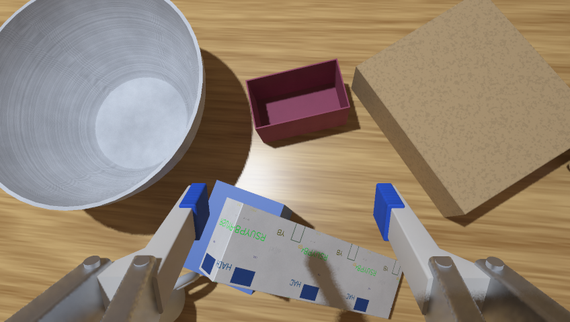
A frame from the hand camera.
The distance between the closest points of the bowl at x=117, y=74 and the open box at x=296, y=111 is 4.9 cm.
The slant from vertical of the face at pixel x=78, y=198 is 21°.
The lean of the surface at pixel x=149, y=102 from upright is 90°.
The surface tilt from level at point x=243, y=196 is 0°.
